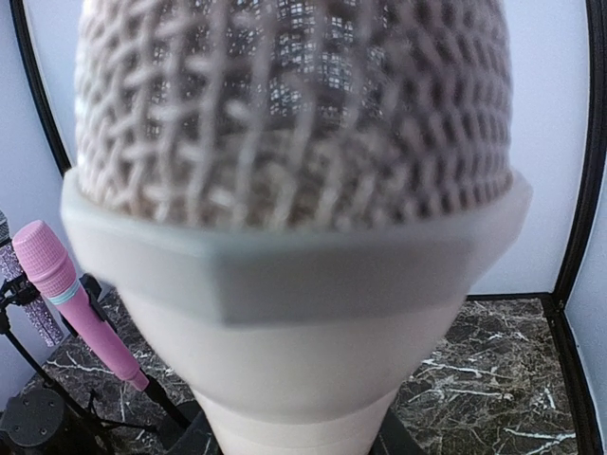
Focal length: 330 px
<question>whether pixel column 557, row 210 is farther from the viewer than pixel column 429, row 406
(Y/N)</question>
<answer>Y</answer>
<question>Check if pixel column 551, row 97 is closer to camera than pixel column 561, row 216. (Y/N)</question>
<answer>Y</answer>
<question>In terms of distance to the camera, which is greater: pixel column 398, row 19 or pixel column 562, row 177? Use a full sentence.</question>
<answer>Between pixel column 398, row 19 and pixel column 562, row 177, the one lying at greater depth is pixel column 562, row 177.</answer>
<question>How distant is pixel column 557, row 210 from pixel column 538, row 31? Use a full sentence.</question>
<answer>The straight-line distance between pixel column 538, row 31 and pixel column 557, row 210 is 30.8 cm.</answer>
